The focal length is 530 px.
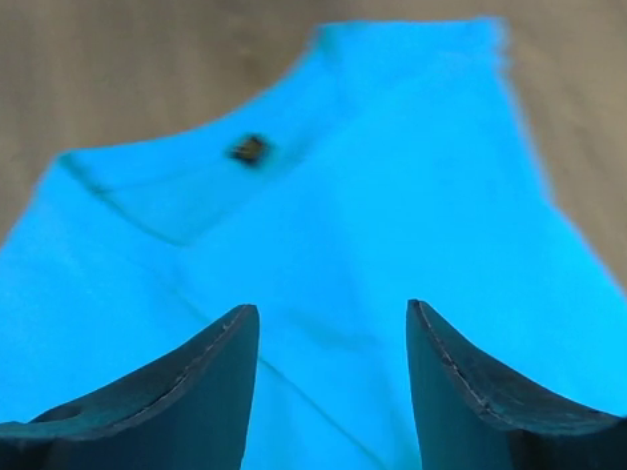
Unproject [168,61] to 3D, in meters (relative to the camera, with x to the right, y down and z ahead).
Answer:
(-0.081, -0.097, 0.302)

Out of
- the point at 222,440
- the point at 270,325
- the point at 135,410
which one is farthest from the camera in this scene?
the point at 270,325

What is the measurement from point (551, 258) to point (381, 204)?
9.2cm

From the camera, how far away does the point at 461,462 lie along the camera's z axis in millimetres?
75

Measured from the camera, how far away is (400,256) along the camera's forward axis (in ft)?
0.856

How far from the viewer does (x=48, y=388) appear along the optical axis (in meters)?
0.247

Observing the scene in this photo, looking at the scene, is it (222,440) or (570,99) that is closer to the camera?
(222,440)

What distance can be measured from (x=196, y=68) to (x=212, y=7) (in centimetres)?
4.2

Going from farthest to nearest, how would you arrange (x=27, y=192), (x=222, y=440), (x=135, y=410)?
1. (x=27, y=192)
2. (x=222, y=440)
3. (x=135, y=410)

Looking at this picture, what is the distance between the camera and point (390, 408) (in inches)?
9.39

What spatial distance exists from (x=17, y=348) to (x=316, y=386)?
141 mm

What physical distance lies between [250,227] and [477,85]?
150mm

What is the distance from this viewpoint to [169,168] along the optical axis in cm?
28.0

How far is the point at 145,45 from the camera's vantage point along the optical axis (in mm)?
306

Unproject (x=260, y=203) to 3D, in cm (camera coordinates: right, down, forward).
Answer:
(-2.7, -1.6, 27.1)

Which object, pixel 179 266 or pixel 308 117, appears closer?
pixel 179 266

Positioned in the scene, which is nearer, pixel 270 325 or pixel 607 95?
pixel 270 325

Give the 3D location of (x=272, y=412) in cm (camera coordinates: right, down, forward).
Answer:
(-1.9, 8.2, 24.2)

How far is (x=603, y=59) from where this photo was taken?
0.301 m

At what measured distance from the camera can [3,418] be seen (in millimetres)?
243

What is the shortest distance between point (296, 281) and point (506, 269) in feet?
0.347

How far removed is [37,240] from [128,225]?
4.5 centimetres

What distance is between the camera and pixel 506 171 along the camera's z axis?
277 millimetres
